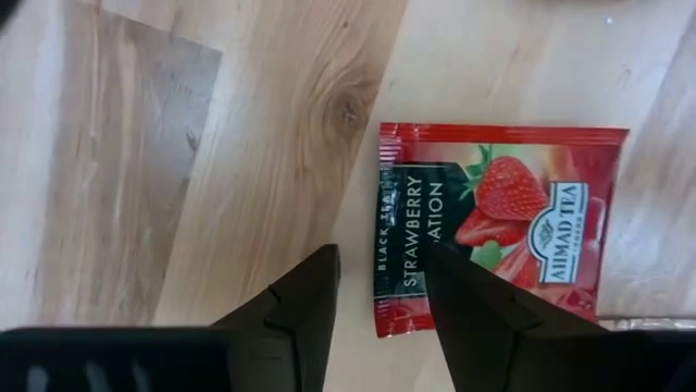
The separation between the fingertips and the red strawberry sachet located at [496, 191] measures 0.039m.
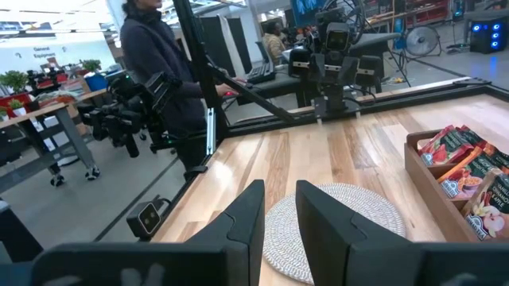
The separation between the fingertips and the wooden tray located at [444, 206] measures 0.290m.
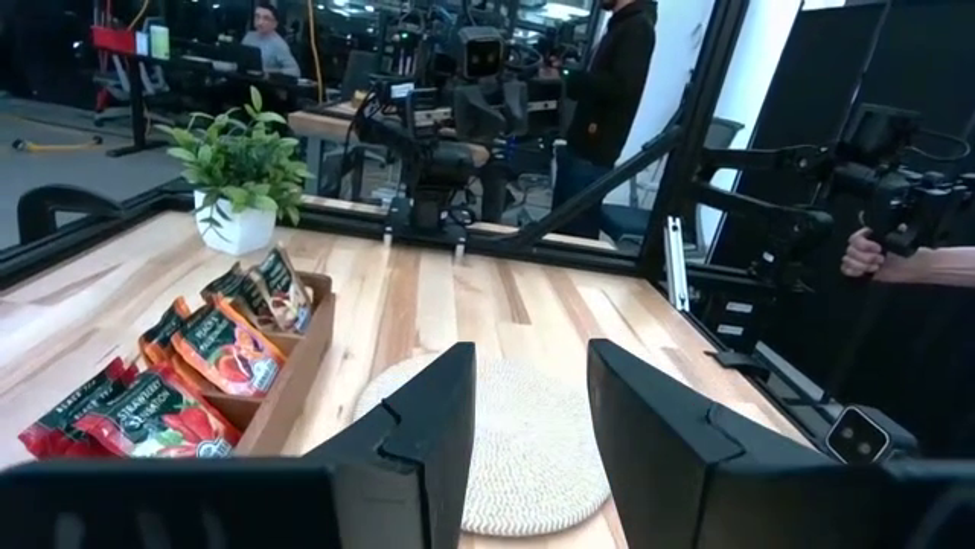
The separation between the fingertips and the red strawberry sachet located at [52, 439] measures 0.236m.
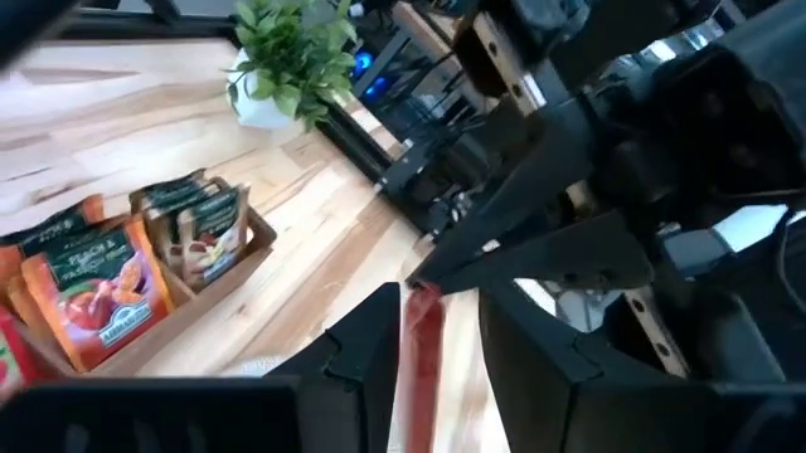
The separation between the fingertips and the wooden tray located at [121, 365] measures 0.222m.
